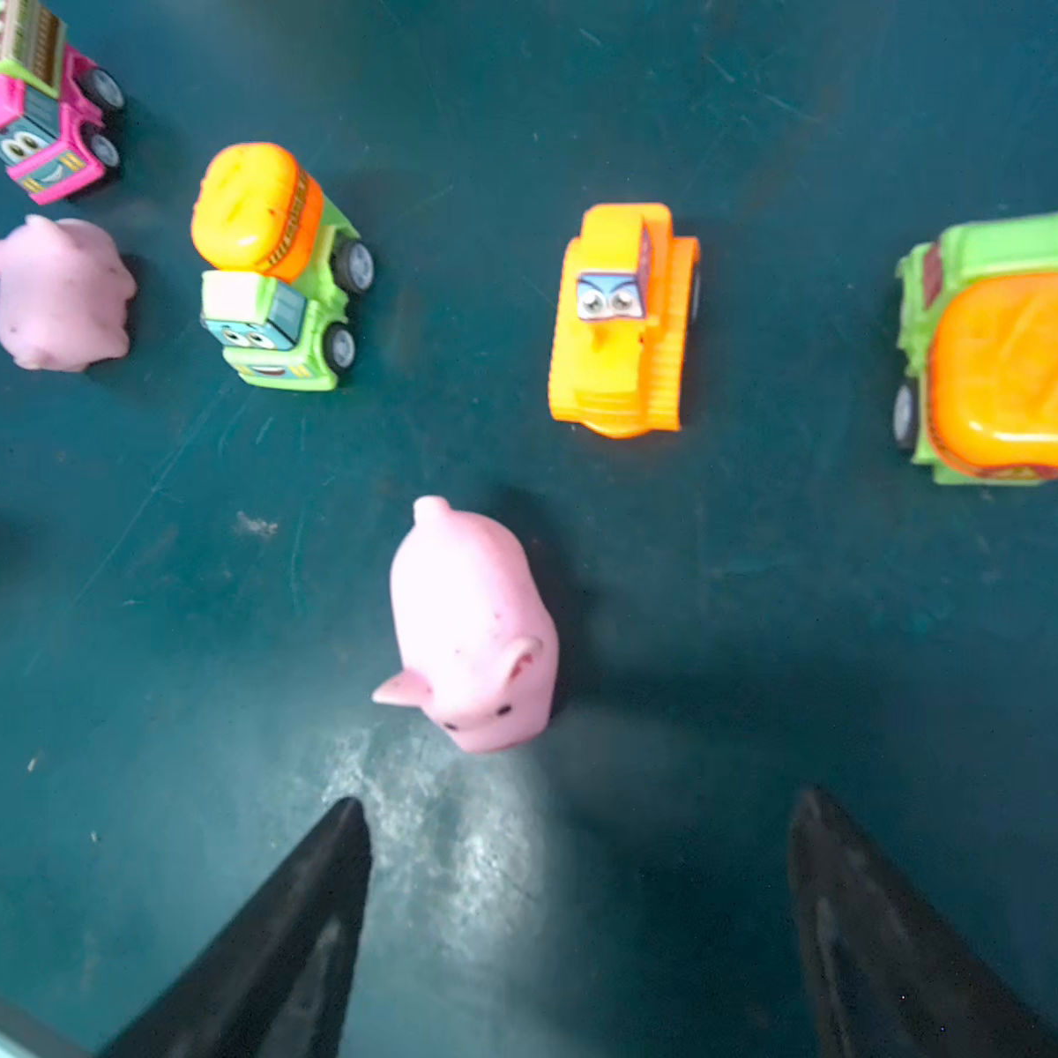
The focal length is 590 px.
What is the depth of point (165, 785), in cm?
15.3
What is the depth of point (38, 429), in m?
0.190
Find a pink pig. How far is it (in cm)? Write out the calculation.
Location: (474, 631)
Edge pixels: (393, 616), (558, 638)
Apparent span = sqrt((558 - 393)^2 + (638 - 616)^2) = 166 px
Physical span ≈ 3.3 cm
Depth = focal length * physical span / apparent span = 590 * 3.3 / 166 = 11.7 cm
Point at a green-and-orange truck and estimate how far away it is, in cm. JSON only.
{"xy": [1015, 358], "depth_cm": 9.2}
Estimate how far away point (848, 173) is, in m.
0.141
